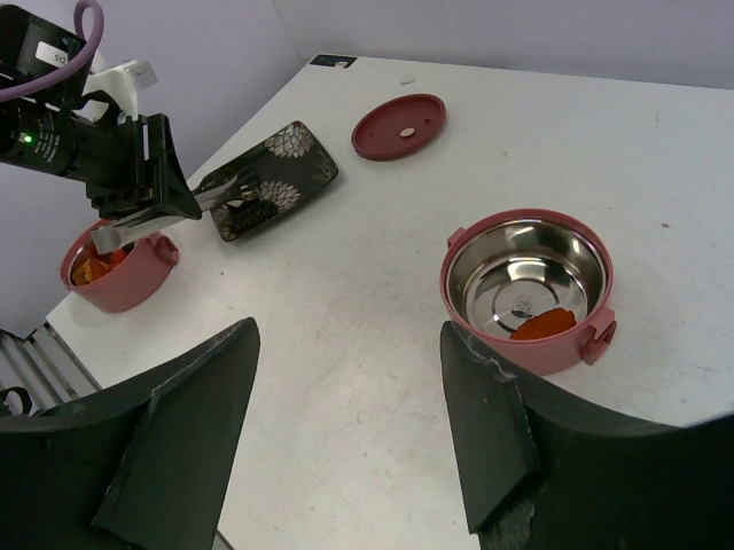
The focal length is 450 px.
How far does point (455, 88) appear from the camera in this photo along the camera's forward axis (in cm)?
68.8

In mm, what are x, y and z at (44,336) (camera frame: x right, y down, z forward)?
(-510, 86, 700)

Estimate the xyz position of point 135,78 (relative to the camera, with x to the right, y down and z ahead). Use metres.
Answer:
(-0.223, -0.196, 0.427)

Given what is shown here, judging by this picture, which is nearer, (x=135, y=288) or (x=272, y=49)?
(x=135, y=288)

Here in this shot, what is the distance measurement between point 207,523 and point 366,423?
1.099ft

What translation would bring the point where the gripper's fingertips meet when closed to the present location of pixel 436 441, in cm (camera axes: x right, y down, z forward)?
(6.7, 12.5, 24.8)

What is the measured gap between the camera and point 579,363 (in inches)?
15.52

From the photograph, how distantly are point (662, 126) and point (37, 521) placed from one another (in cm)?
63.2

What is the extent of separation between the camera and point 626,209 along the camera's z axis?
18.42 inches

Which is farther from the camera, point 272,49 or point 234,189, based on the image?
point 272,49

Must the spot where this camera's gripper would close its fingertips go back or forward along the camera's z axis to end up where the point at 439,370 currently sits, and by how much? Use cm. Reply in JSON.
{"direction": "forward", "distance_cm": 28.5}

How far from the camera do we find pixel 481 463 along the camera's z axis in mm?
102

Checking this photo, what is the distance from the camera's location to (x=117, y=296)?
2.040 ft

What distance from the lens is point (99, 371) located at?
0.59m

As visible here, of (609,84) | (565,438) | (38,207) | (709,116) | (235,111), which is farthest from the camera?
(235,111)

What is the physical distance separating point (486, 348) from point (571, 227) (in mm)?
330

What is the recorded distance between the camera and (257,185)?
27.34 inches

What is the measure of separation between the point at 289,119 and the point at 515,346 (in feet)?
2.02

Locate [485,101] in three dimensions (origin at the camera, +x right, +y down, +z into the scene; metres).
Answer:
(0.171, -0.261, 0.646)

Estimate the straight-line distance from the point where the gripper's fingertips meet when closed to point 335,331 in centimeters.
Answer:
35.7

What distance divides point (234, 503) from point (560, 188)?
0.48 meters

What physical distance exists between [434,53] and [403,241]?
1.305 feet

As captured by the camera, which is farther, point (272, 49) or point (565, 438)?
point (272, 49)

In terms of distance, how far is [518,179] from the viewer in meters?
0.54

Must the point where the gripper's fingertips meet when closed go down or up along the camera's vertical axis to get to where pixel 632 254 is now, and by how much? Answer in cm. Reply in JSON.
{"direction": "up", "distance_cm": 4.3}

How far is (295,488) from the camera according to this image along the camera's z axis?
41.5 cm

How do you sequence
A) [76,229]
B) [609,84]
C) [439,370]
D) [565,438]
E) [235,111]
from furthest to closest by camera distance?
[235,111], [76,229], [609,84], [439,370], [565,438]
